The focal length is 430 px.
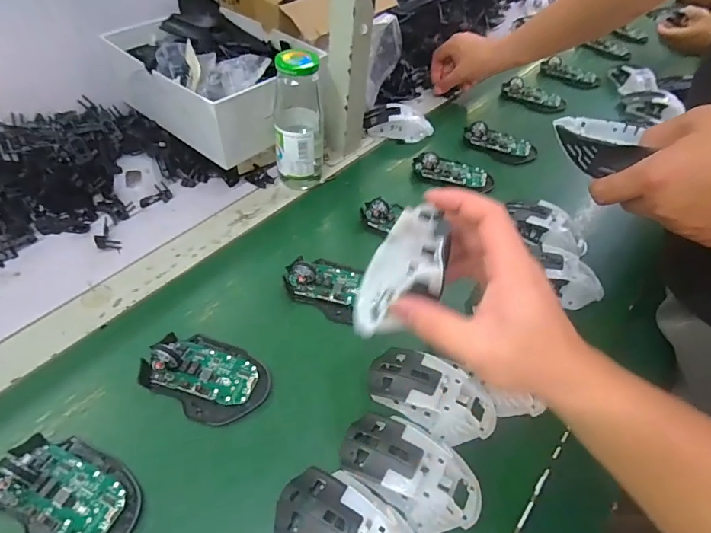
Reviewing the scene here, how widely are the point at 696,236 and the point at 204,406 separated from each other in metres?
0.414

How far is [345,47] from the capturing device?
1.732ft

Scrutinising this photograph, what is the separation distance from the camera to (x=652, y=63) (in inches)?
48.62

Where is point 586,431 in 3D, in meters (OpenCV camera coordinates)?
(0.147, 0.105, 0.274)

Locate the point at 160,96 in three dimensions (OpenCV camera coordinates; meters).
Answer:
(-0.242, -0.211, 0.533)

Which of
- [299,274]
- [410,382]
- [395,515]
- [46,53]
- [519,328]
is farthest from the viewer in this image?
[46,53]

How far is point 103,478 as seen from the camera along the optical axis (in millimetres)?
327

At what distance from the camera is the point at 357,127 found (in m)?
0.623

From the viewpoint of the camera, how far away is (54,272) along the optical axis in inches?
18.16

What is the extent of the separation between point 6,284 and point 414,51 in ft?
2.539

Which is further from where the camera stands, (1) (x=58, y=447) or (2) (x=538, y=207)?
(2) (x=538, y=207)

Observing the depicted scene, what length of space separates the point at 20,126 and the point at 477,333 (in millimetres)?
591

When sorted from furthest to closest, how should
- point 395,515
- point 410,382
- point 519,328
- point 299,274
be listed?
point 299,274
point 410,382
point 395,515
point 519,328

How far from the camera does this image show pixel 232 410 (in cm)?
37.4

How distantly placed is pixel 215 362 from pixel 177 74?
348 millimetres

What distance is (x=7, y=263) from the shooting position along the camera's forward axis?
465 millimetres

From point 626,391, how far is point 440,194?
6.66 inches

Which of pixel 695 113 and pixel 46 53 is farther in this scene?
pixel 46 53

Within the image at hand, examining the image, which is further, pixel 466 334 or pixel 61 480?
pixel 61 480

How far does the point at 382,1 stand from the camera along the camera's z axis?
0.697 meters

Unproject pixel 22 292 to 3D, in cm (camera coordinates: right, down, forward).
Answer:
(-34.9, 2.7, 44.2)

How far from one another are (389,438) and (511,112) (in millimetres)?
661

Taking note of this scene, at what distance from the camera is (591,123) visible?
0.402 metres
